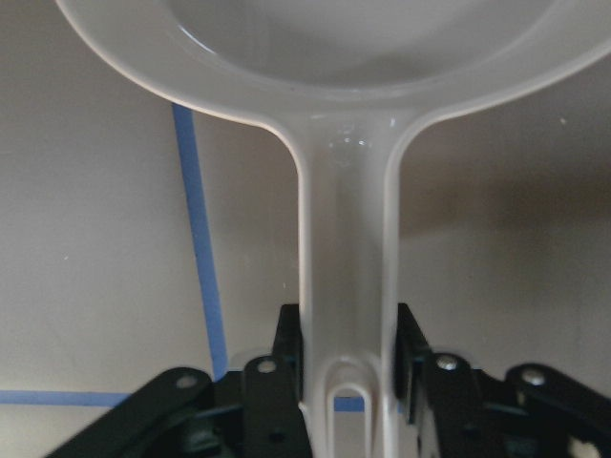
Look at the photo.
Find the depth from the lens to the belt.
I can't tell, because I don't see any belt.
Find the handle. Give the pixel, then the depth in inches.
(349, 239), 5.8in
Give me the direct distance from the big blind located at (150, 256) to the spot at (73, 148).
I don't see a big blind.
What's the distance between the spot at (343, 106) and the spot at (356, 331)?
Estimated: 3.0in.
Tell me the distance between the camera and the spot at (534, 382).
It's 4.0in away.
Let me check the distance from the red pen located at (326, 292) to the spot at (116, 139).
I can't answer that: there isn't a red pen in the photo.
